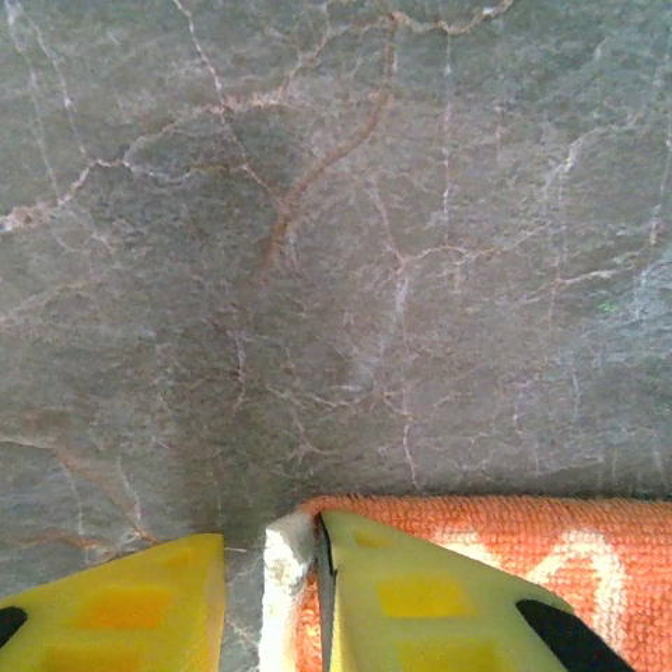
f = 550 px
<question>What is the separation between the fingertips and the white hem seen at (290, 560), in centimetres?</question>
<answer>0.5 cm</answer>
